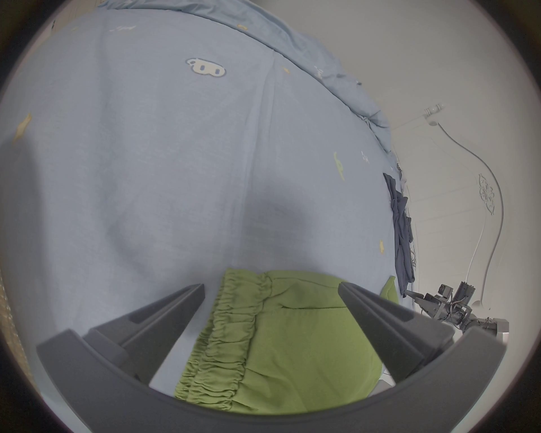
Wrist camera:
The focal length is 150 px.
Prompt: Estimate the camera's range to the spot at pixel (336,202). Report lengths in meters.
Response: 0.195

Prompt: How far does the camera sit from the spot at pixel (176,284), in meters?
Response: 0.076

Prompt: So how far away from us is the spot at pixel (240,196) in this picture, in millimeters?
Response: 114

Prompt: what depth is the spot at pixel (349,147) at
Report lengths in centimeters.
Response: 28.5

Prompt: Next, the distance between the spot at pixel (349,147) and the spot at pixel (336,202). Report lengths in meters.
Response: 0.181

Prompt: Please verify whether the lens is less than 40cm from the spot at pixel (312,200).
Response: Yep

